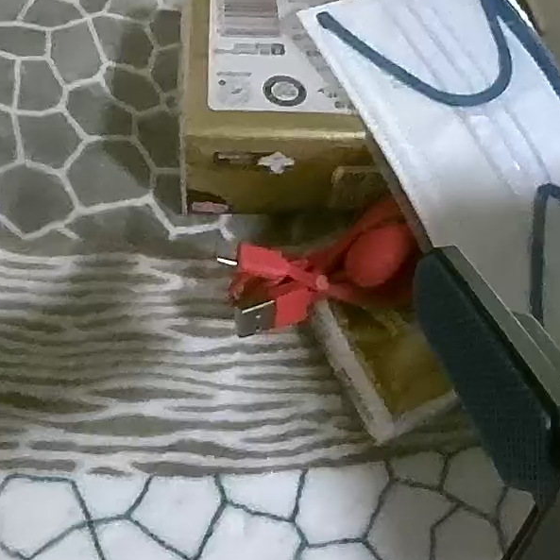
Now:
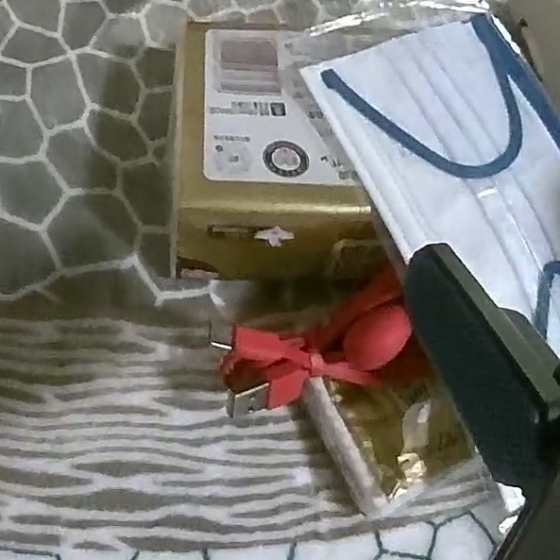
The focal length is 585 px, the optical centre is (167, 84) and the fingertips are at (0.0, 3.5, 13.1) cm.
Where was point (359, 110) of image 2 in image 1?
[353, 47]
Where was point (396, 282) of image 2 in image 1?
[394, 205]
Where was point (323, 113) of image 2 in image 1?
[320, 52]
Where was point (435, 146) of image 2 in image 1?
[427, 78]
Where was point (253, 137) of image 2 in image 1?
[254, 73]
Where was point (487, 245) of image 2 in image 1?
[479, 167]
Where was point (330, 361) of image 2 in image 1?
[334, 281]
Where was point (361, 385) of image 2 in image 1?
[364, 307]
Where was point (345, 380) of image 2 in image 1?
[348, 301]
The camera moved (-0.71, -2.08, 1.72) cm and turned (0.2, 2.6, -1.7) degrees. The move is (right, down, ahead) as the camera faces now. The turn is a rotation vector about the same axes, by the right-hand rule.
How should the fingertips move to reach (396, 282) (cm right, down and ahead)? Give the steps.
In image 1: (394, 205)
Lens distortion: too large to triangulate
Depth ≈ 17.3 cm
Right of the camera ≈ 7.5 cm
Down from the camera ≈ 6.5 cm
From the fingertips = (right, down, depth) - fingertips = (7.5, 6.5, 17.3) - (0.0, 3.5, 13.1) = (7.5, 3.0, 4.2) cm
Between the fingers? no
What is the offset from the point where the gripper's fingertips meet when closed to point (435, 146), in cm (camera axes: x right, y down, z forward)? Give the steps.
In image 1: (427, 78)
Lens distortion: too large to triangulate
Depth ≈ 18.9 cm
Right of the camera ≈ 9.4 cm
Down from the camera ≈ 2.2 cm
From the fingertips = (right, down, depth) - fingertips = (9.4, 2.2, 18.9) - (0.0, 3.5, 13.1) = (9.4, -1.3, 5.8) cm
Between the fingers? no
